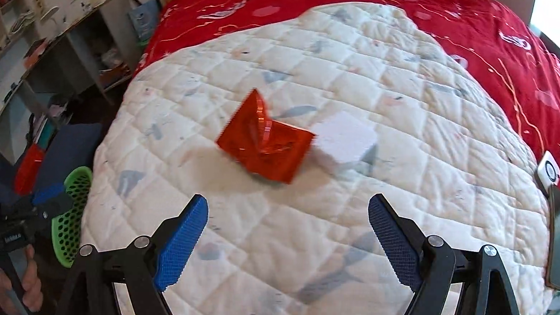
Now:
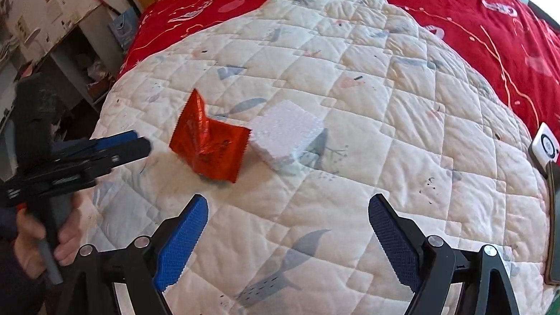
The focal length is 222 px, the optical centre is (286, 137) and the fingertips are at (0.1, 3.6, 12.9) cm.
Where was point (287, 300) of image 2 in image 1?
[348, 293]
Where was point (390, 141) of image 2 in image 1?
[427, 157]
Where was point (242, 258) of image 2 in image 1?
[302, 256]
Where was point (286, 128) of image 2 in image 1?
[348, 137]
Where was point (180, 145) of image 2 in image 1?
[232, 142]
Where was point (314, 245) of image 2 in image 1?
[372, 243]
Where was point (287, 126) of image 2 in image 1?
[349, 136]
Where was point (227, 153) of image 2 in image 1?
[290, 155]
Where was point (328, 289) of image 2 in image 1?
[387, 280]
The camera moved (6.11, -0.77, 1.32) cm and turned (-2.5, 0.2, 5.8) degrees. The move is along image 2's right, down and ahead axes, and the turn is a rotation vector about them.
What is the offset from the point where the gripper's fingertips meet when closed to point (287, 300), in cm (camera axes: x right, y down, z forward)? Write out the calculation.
Same point in image 1: (348, 293)
Lens distortion: too large to triangulate
Depth ≈ 13.0 cm
Right of the camera ≈ 0.1 cm
Down from the camera ≈ 12.0 cm
Offset = (right, down, depth) − fingertips = (0.1, 12.0, 13.0) − (0.1, 3.6, 12.9) = (0.0, 8.4, 0.1) cm
Is that point where the fingertips would close? no
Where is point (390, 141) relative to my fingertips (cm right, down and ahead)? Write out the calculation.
Same point in image 1: (427, 157)
Lens distortion: too large to triangulate
Depth ≈ 21.5 cm
Right of the camera ≈ 11.0 cm
Down from the camera ≈ 0.5 cm
Offset = (right, down, depth) − fingertips = (11.0, 0.5, 21.5) − (0.1, 3.6, 12.9) = (10.9, -3.1, 8.6) cm
Is that point where the fingertips would close? no
